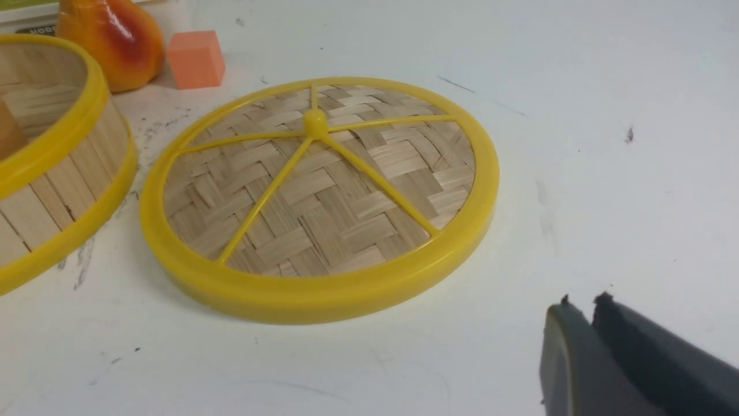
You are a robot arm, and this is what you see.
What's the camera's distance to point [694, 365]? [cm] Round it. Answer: 9 cm
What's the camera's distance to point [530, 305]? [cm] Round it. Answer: 26 cm
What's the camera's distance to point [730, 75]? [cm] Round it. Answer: 39 cm
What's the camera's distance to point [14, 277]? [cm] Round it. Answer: 30 cm
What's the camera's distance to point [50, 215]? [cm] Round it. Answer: 30 cm
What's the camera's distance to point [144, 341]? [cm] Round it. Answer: 27 cm
